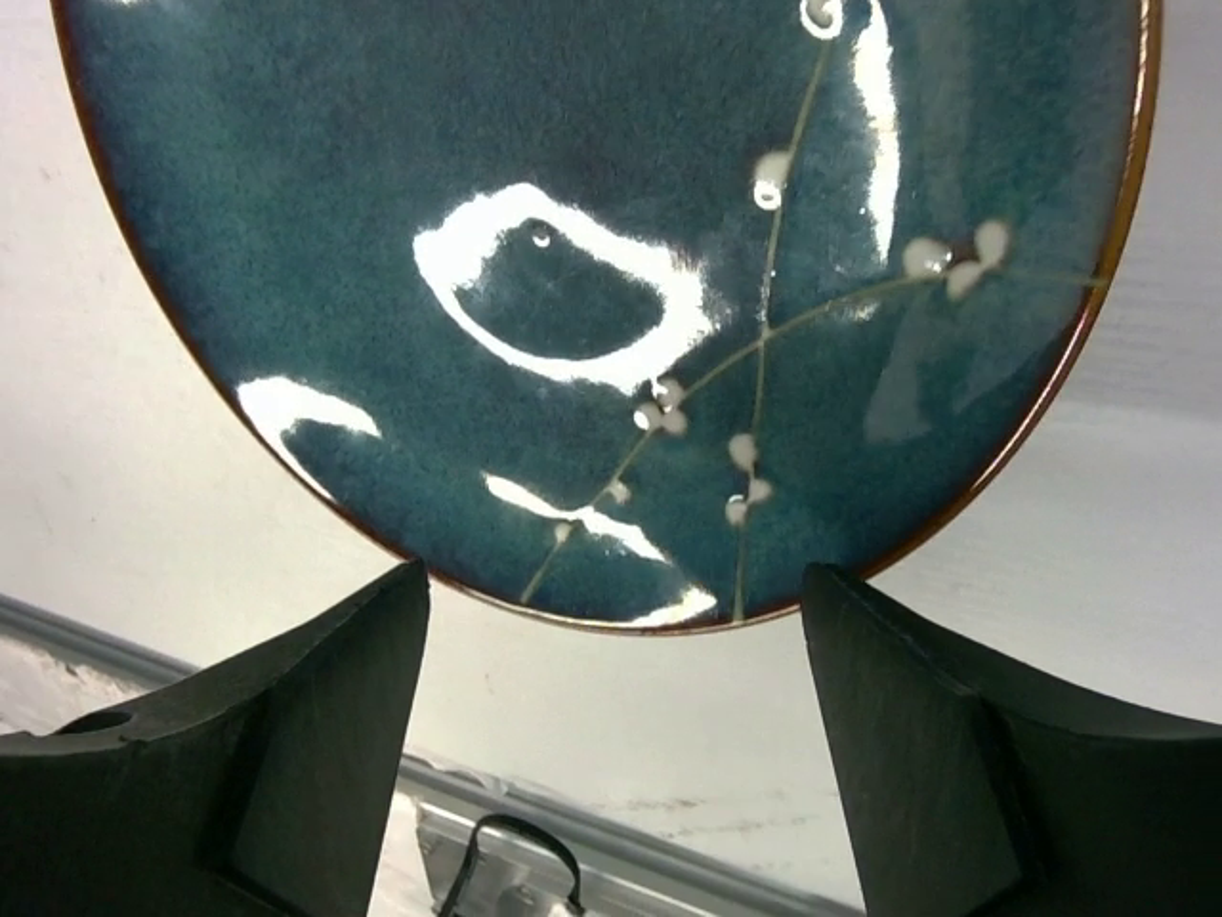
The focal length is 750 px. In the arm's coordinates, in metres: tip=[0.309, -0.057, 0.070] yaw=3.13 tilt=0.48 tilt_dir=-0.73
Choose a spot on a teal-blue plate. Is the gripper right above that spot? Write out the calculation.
Teal-blue plate: at (611, 268)
Going straight down, the gripper lands at: (665, 492)
Gap right in the picture ~ -0.021 m
Gap up in the picture ~ 0.046 m
Picture right, in the arm's axes = (cos(yaw), sin(yaw)) = (cos(3.13), sin(3.13)) = (-1.000, 0.012)
Picture up, in the arm's axes = (-sin(yaw), cos(yaw)) = (-0.012, -1.000)
Move = gap right * picture right + gap up * picture up = -0.021 * (-1.000, 0.012) + 0.046 * (-0.012, -1.000) = (0.020, -0.046) m
Goal = tip + move = (0.309, -0.057) + (0.020, -0.046) = (0.329, -0.103) m
Length of the move = sqrt(0.020**2 + (-0.046)**2) = 0.050 m
Lined up (within 0.02 m)? 0.050 >= 0.02, so no
